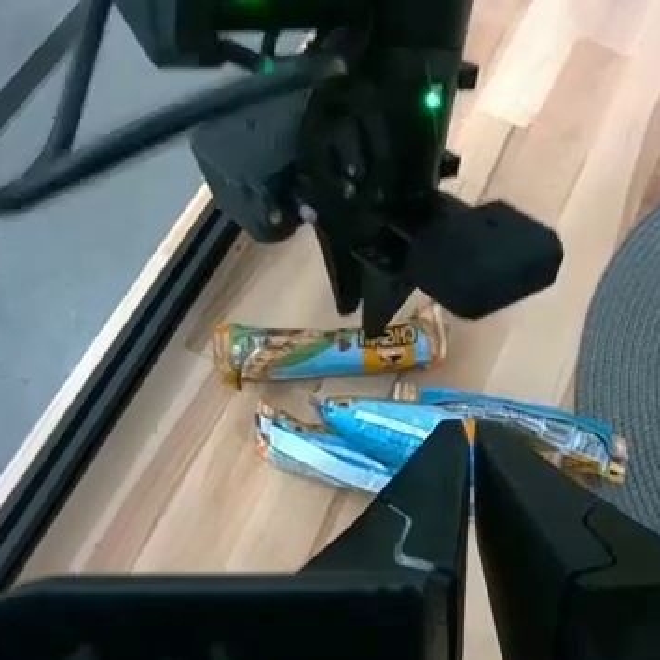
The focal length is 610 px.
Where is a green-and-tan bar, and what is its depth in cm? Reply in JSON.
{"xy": [334, 349], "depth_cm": 34.2}
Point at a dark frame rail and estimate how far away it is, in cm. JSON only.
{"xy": [135, 355], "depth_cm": 34.6}
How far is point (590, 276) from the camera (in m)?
0.383
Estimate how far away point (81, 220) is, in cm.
134.2
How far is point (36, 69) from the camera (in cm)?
149.4
